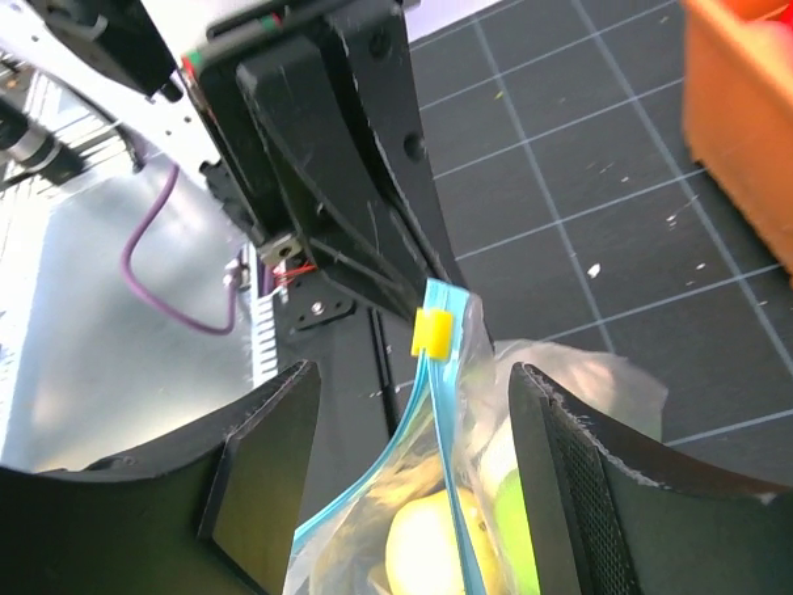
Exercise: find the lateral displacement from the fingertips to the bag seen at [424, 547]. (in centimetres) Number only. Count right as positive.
+0.4
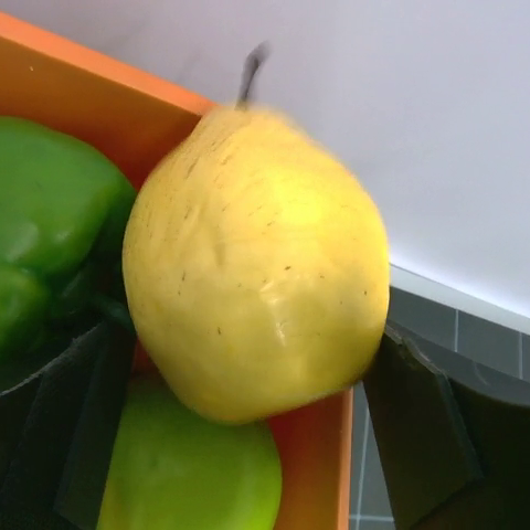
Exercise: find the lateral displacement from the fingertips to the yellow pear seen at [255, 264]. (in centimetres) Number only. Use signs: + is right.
+0.3
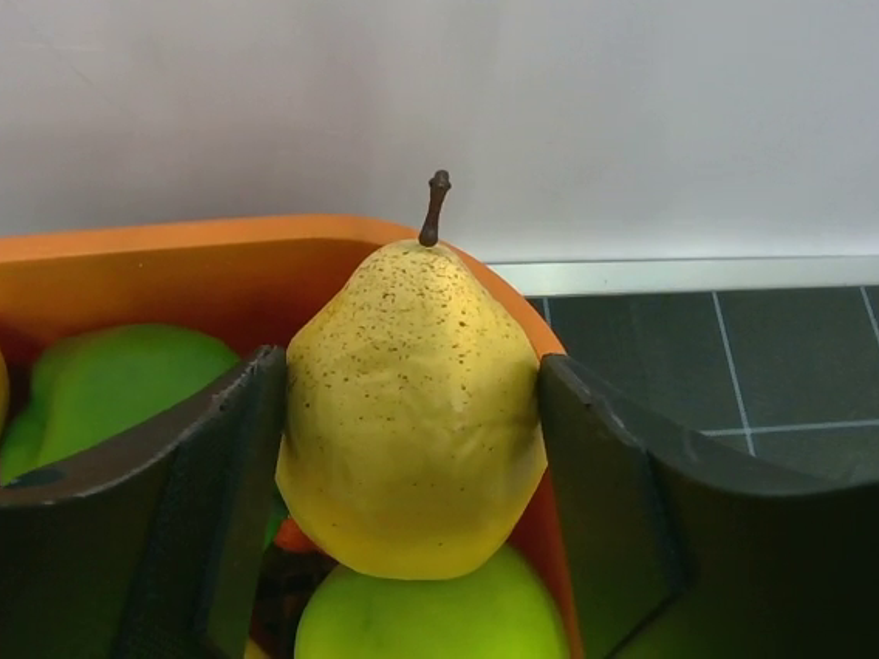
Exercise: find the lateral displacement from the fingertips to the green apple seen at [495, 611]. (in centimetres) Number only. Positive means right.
+2.0
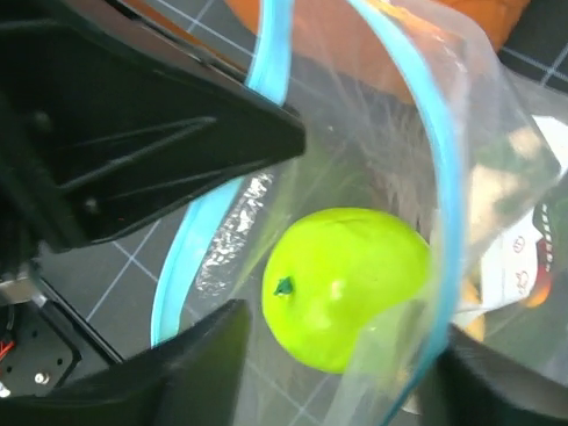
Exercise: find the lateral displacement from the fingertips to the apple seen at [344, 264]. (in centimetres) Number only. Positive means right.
+0.7
